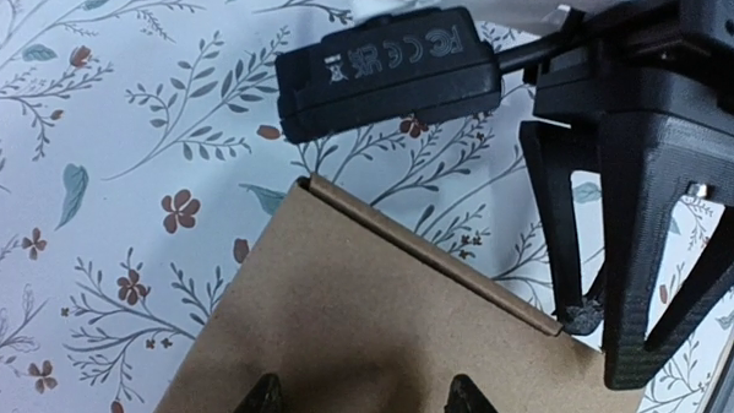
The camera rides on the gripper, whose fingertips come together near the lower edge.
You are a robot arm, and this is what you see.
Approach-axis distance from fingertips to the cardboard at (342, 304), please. 2 centimetres
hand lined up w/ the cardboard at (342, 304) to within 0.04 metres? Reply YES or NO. YES
